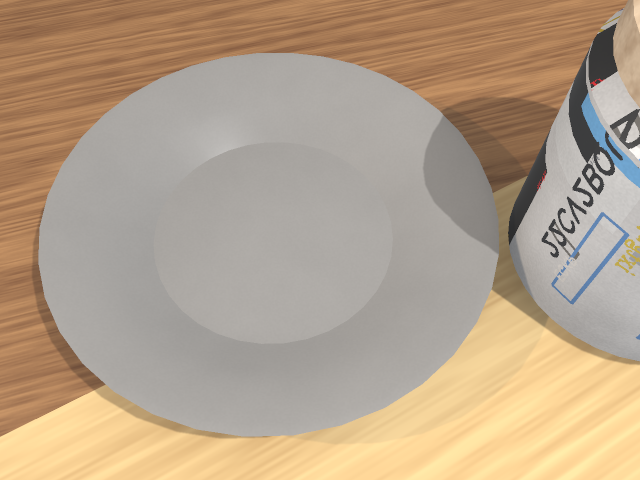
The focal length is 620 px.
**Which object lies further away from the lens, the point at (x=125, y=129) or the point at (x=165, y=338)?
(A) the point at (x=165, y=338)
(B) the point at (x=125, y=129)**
B

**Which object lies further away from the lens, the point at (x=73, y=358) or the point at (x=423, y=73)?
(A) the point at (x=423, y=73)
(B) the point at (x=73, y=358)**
A

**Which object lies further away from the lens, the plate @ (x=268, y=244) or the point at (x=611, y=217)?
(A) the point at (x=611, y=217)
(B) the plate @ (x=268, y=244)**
B

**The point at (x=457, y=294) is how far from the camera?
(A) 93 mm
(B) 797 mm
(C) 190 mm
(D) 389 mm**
C

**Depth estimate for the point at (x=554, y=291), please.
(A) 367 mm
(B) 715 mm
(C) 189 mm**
C

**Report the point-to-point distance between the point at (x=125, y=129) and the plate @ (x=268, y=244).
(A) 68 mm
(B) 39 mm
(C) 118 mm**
A

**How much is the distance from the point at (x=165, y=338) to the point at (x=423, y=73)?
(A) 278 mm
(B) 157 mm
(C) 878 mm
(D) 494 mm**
B

